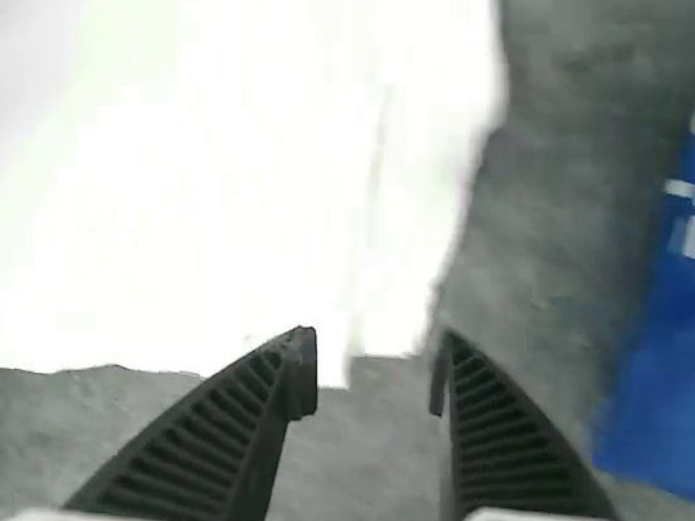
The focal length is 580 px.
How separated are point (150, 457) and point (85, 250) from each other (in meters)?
0.147

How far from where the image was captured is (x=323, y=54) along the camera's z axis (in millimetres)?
207

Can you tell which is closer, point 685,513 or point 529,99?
point 529,99

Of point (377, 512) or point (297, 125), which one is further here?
point (377, 512)

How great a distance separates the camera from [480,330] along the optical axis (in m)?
0.220

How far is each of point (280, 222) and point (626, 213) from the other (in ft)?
0.419

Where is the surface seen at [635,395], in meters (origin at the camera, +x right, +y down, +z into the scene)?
(0.092, 0.043, 0.185)

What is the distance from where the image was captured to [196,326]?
0.220 m

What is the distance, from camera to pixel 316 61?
20.7 cm

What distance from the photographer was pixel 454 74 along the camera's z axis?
0.206m

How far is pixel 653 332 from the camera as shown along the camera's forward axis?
18.5cm

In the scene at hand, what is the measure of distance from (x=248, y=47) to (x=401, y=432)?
0.154m

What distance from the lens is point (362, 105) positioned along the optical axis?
209 millimetres

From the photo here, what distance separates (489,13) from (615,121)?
6.0 cm

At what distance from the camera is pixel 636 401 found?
18.5 cm

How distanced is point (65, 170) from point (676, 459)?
0.753 feet

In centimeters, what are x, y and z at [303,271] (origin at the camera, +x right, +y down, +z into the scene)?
(-1.6, 0.4, 21.8)

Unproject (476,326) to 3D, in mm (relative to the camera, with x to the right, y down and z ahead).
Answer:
(49, 25, 220)

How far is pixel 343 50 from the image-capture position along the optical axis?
0.207 meters

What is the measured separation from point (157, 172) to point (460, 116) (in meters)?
0.112
